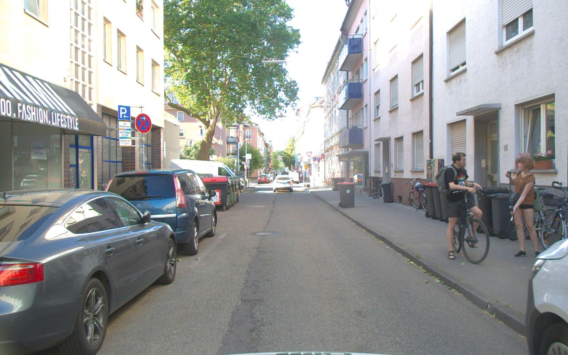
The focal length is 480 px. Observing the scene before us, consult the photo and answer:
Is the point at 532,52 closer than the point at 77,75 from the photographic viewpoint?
Yes

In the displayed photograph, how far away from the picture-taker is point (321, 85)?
59.5m

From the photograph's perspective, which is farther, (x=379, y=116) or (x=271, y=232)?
(x=379, y=116)

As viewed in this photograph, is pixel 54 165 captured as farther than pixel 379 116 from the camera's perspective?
No

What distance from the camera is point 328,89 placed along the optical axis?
54.2m

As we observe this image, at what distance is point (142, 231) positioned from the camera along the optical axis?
18.6ft

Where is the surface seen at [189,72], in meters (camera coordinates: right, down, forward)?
(-7.97, -7.80, 38.30)

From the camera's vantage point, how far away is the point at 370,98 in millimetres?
28089

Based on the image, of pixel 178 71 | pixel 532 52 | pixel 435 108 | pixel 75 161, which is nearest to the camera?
pixel 532 52

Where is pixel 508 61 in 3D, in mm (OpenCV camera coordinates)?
(5139, -2519, 11158)

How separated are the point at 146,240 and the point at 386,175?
19.9m

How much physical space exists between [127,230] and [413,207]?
48.7 feet

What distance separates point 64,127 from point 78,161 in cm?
393

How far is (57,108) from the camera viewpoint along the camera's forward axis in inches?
426

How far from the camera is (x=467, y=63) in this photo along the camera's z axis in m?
13.8

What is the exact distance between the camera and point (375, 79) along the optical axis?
2669 cm

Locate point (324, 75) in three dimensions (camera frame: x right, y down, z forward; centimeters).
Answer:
(411, -1068, 5392)

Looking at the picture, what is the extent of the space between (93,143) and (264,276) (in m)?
11.2

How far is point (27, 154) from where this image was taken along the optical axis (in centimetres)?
1371

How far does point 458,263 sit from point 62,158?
10.9 metres

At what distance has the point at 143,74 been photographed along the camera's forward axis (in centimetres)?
2154

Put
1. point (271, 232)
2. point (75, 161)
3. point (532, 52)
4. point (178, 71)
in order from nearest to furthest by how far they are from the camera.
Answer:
point (532, 52) → point (271, 232) → point (75, 161) → point (178, 71)

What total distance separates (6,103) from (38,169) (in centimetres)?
550
